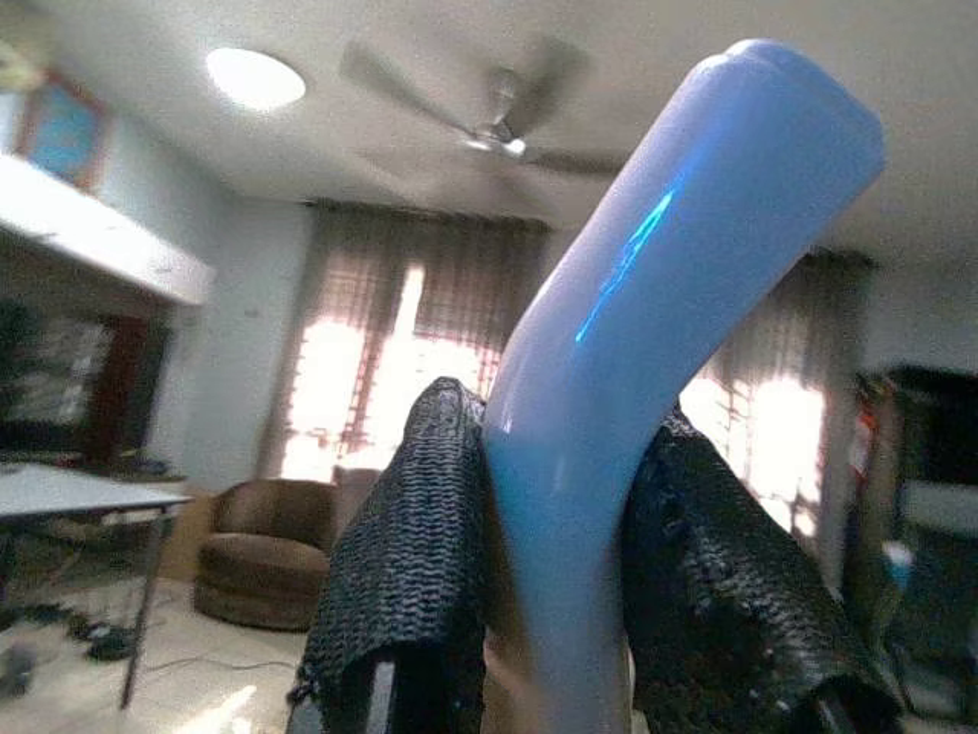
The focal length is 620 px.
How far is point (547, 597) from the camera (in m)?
0.08
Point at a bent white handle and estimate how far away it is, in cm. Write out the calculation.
Position in the image: (761, 149)
Opposite edges: (527, 621), (789, 49)
Size in the image = sqrt((789 - 527)^2 + (621 - 49)^2) = 629 px
Physical size: about 8.0 cm
Distance = focal length * physical size / size in the image = 620 * 8.0 / 629 = 7.9 cm
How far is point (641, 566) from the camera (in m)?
0.07
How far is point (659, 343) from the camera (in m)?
0.07
